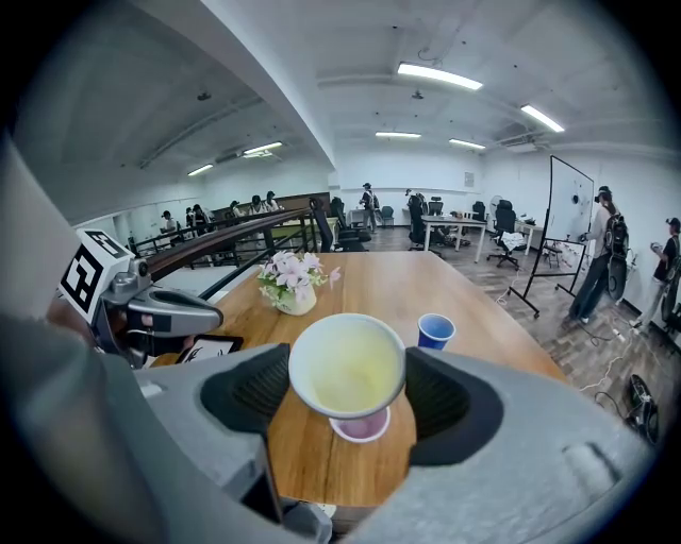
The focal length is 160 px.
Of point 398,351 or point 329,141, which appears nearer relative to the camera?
point 398,351

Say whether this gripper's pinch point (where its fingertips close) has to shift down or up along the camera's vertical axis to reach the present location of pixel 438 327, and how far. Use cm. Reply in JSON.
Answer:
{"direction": "down", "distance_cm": 7.3}

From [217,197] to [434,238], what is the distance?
288.68 inches

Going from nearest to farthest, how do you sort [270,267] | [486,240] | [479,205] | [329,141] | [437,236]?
[270,267] → [437,236] → [329,141] → [486,240] → [479,205]

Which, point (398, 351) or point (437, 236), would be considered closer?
point (398, 351)

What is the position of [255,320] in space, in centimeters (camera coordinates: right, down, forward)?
(-26.3, 15.7, 43.4)

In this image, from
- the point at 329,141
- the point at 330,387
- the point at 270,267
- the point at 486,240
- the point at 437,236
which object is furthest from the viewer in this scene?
the point at 486,240

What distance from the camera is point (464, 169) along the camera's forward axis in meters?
4.541

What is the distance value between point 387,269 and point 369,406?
694 millimetres

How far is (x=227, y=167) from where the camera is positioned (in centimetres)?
460.1

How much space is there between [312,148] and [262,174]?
10.812 ft

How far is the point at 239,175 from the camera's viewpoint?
478.4 centimetres

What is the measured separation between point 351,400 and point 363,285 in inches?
20.96

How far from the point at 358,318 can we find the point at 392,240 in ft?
14.421

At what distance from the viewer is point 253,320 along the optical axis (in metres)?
0.432

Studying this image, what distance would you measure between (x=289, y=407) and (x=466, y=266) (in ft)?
10.638

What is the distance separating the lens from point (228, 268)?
278.8 centimetres

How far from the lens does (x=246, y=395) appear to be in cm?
5.0

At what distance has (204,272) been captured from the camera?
270.0cm

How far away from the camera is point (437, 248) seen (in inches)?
135.71

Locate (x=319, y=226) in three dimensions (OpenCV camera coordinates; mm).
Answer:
(-286, -491, 1856)

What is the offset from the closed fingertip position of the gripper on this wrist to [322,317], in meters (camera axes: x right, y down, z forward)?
(-0.053, 0.088, 0.341)

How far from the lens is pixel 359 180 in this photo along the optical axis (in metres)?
5.114

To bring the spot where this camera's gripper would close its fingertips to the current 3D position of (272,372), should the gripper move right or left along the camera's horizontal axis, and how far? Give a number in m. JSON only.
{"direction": "left", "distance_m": 0.030}

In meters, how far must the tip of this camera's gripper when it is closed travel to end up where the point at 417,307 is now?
0.428

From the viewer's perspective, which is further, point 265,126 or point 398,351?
point 265,126

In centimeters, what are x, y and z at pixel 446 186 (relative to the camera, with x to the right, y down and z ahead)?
(373.5, -298.8, 491.6)
